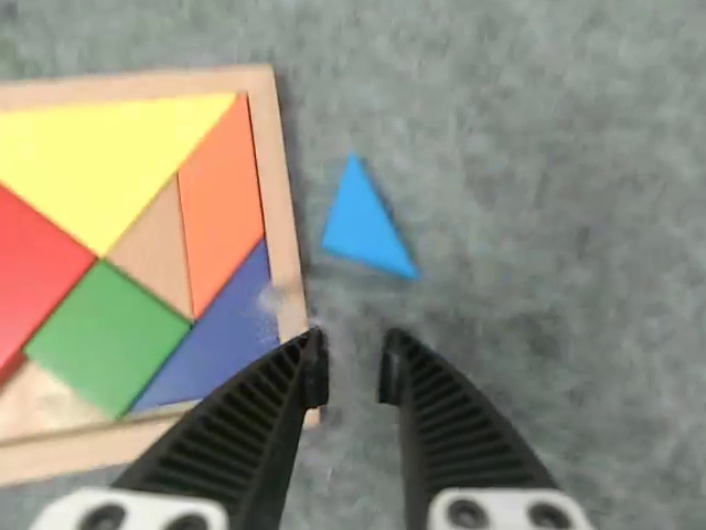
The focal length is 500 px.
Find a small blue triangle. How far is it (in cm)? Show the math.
Pixel: (361, 234)
Opposite edges: (324, 248), (388, 214)
Size in the image = sqrt((388 - 324)**2 + (248 - 214)**2) = 72 px
Physical size ~ 2.5 cm
Depth = focal length * physical size / size in the image = 500 * 2.5 / 72 = 17.4 cm
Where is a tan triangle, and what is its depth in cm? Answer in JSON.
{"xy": [150, 251], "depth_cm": 16.2}
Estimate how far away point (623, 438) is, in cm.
18.2
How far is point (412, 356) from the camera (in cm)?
12.4
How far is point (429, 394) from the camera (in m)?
0.107
